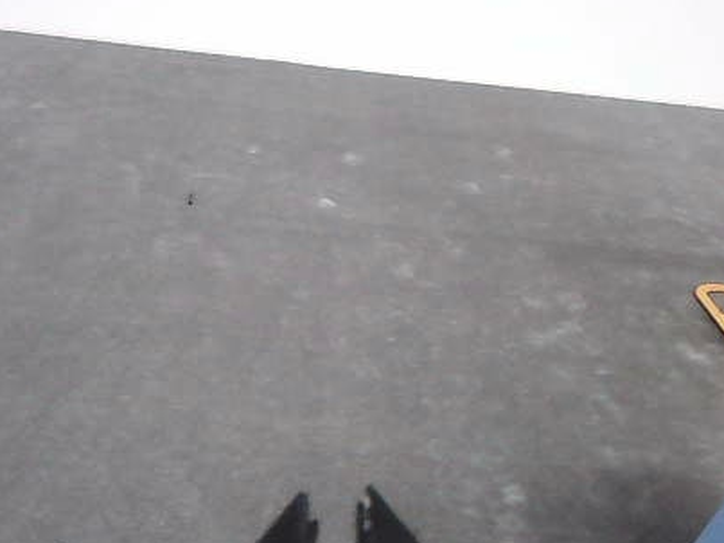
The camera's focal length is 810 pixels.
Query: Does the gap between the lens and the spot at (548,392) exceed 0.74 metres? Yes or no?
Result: No.
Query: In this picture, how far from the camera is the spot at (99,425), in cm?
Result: 29.1 centimetres.
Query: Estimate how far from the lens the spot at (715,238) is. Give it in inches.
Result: 20.0 inches.
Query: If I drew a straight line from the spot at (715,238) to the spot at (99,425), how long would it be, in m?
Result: 0.385 metres.
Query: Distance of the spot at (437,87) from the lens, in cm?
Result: 70.9 centimetres.
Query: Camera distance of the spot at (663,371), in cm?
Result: 37.3 centimetres.
